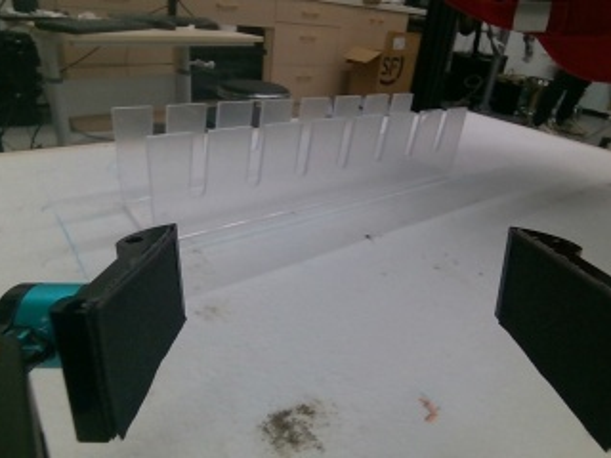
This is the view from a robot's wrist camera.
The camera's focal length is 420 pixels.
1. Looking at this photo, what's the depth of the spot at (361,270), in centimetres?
The spot at (361,270) sits about 25.2 centimetres away.
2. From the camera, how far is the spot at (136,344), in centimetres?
Depth: 7.6 centimetres.
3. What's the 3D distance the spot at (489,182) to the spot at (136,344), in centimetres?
My estimate is 40.5 centimetres.
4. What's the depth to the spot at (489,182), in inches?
16.2 inches.
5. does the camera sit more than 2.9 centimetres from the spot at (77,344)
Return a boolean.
True
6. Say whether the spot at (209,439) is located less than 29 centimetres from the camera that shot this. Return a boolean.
True
